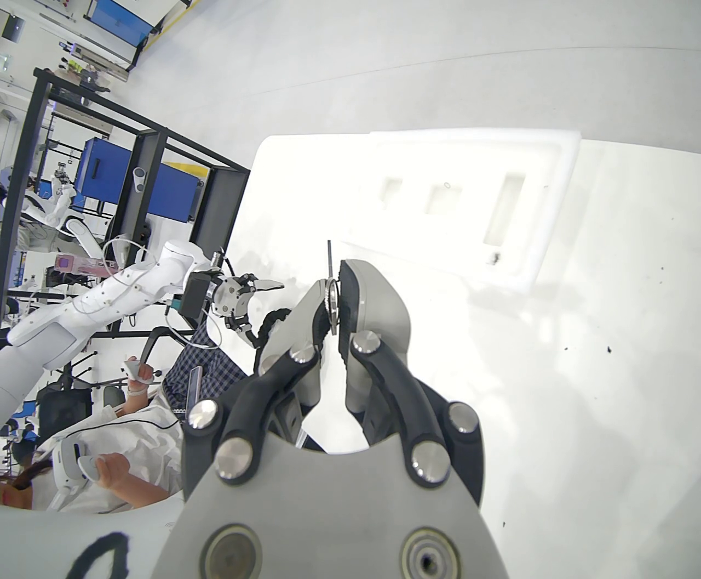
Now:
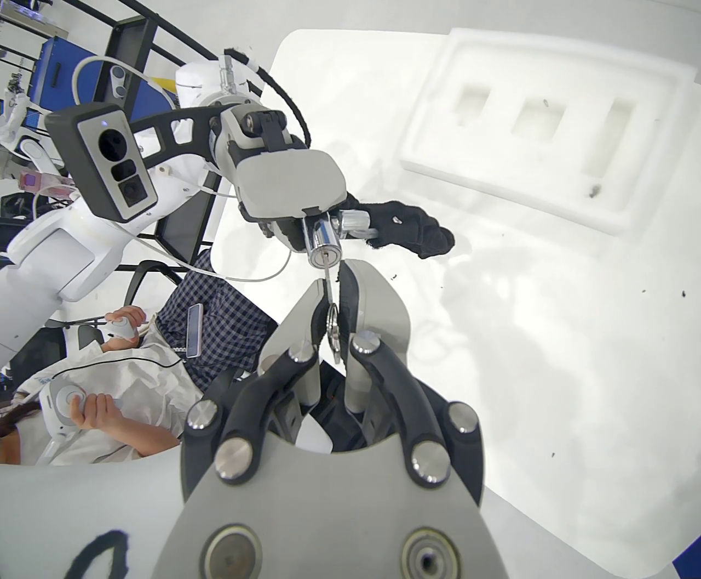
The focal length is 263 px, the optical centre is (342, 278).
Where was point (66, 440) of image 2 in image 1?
[71, 493]
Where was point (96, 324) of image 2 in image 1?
[120, 385]
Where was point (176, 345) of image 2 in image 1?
[177, 407]
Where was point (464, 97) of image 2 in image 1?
[388, 185]
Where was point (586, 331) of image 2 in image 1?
[514, 391]
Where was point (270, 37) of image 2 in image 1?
[273, 127]
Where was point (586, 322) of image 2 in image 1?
[513, 382]
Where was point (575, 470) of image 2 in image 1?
[526, 541]
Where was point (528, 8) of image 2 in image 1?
[485, 77]
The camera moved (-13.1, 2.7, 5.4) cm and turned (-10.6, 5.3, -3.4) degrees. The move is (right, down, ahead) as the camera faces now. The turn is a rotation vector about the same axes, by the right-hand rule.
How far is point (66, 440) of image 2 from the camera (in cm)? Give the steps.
In image 1: (71, 493)
Lens distortion: too large to triangulate
Depth by eye ≈ 53.6 cm
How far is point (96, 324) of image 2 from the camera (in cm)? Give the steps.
In image 1: (120, 385)
Lens distortion: too large to triangulate
Depth by eye ≈ 176.2 cm
